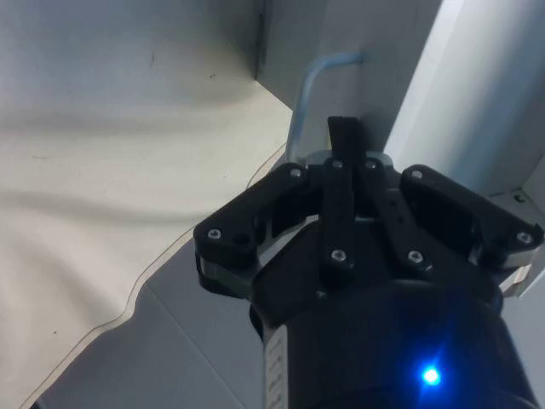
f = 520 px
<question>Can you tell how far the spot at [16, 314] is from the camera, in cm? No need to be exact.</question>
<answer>56</answer>
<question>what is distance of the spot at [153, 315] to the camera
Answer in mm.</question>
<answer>1327</answer>
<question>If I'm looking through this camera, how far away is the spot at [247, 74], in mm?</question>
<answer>557</answer>
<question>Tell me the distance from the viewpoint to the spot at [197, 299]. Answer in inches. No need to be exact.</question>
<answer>52</answer>
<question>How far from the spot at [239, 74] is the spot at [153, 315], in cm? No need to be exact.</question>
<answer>92</answer>
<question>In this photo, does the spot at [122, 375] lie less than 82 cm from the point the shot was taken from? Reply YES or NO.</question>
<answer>NO</answer>
